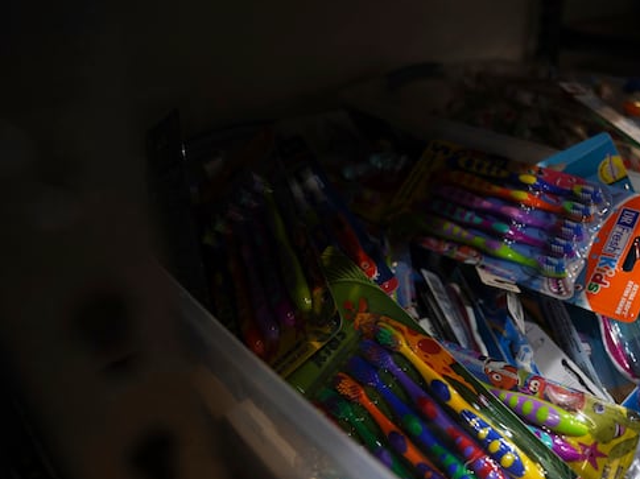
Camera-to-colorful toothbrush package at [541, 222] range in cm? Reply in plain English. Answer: It's about 63.8 cm away.
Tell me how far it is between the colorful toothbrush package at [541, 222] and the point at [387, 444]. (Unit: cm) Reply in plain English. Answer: It's about 22.8 cm.
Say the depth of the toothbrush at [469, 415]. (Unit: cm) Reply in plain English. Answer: It's about 52.2 cm away.
